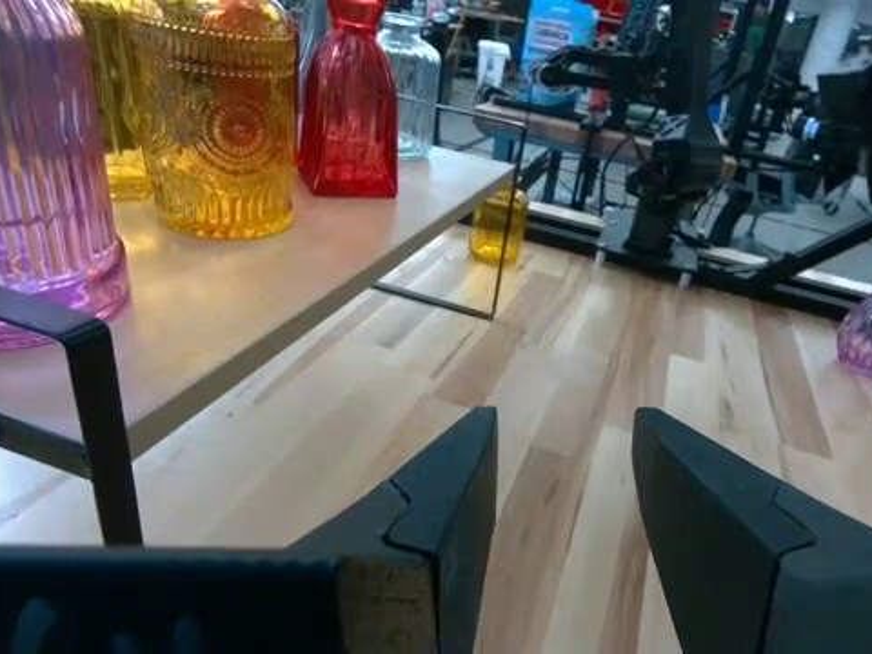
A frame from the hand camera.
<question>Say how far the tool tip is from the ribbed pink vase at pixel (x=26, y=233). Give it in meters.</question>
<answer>About 0.170m.</answer>
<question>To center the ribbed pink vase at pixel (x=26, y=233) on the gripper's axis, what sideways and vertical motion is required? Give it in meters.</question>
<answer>0.152m left, 0.025m up.</answer>
